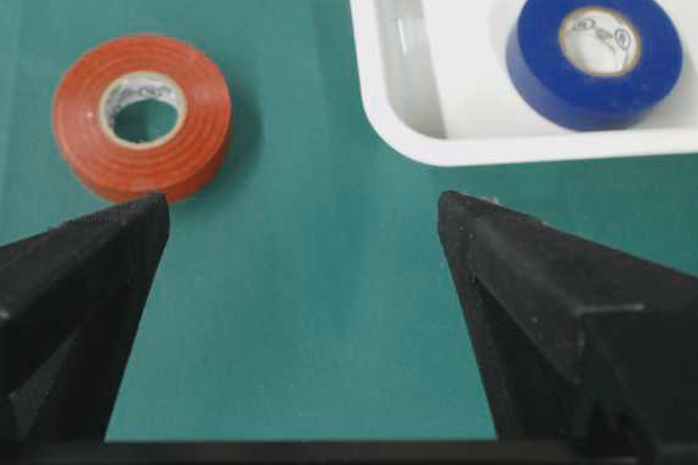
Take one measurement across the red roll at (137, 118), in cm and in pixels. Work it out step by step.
Physical size: about 7.2 cm
Endpoints: (52, 118), (231, 118)
Apparent size = 231 - 52 = 179 px
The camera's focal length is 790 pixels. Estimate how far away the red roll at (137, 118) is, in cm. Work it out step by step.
Depth = focal length * physical size / apparent size = 790 * 7.2 / 179 = 31.8 cm
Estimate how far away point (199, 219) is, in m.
0.325
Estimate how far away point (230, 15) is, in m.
0.367
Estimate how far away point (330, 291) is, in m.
0.315
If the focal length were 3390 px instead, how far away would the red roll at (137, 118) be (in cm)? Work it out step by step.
Depth = focal length * physical size / apparent size = 3390 * 7.2 / 179 = 136.4 cm
